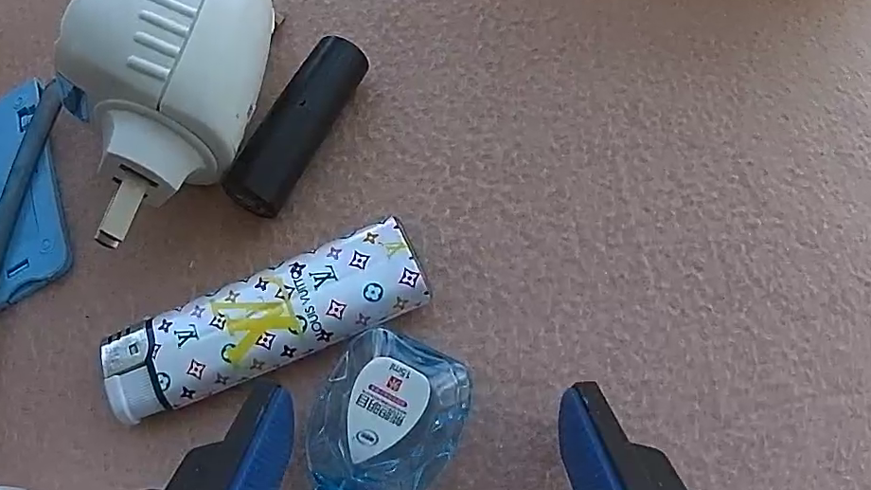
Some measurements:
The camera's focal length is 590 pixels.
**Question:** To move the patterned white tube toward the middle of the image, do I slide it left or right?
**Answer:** Right.

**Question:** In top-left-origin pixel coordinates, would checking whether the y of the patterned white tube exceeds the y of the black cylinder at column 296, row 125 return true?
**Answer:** Yes.

